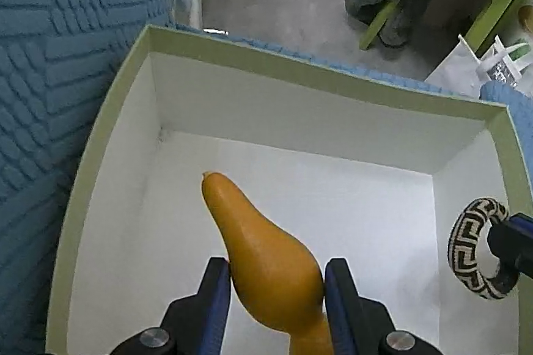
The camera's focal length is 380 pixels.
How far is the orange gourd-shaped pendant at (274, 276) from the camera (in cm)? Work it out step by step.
Real size ≈ 2.8 cm
Opposite edges: (235, 290), (317, 261)
Size in pixels = √((317 - 235)² + (290 - 261)²) = 87 px
Distance from the camera = focal length × real size / size in pixels = 380 × 2.8 / 87 = 12.2 cm
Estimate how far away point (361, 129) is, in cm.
25.4
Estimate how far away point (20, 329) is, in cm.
11.7
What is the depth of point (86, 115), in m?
0.178
